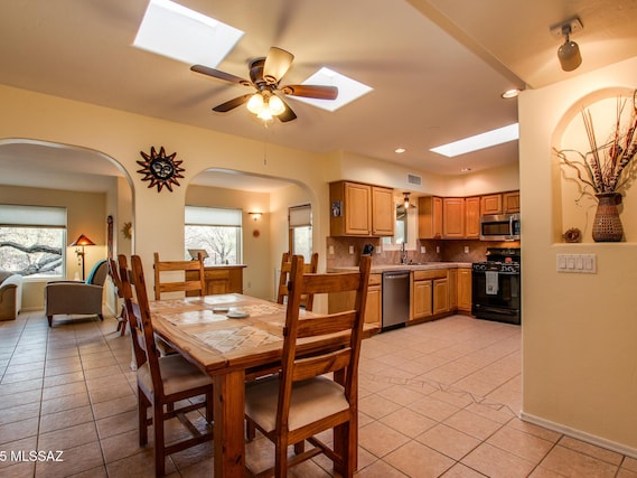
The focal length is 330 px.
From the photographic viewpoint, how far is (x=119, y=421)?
7.62ft

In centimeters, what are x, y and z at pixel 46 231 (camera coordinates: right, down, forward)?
(-562, -16, 694)

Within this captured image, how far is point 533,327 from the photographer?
2.27m

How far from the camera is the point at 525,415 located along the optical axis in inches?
89.4

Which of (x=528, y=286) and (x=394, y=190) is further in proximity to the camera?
(x=394, y=190)

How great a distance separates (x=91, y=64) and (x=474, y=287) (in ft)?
18.4

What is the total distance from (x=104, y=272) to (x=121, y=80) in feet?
12.9

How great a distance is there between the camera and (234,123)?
3.65 metres

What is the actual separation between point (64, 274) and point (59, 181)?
205 centimetres

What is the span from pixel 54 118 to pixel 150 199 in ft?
3.38

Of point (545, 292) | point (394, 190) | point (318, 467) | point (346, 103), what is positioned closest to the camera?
point (318, 467)

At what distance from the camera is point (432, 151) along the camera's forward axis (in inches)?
185

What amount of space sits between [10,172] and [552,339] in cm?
768

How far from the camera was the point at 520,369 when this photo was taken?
126 inches

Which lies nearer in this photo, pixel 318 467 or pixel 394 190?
pixel 318 467

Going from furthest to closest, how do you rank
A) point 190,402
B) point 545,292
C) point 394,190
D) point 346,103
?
1. point 394,190
2. point 346,103
3. point 190,402
4. point 545,292

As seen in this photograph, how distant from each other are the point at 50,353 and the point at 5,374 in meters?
0.66

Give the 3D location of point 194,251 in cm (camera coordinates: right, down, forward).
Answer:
(-253, 25, 680)

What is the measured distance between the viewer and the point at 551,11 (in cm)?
150

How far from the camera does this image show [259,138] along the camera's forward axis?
4149mm

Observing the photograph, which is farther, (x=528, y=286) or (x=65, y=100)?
(x=65, y=100)

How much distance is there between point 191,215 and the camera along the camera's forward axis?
7.05 metres

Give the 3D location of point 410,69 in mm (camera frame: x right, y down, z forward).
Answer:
(698, -1280, 2495)
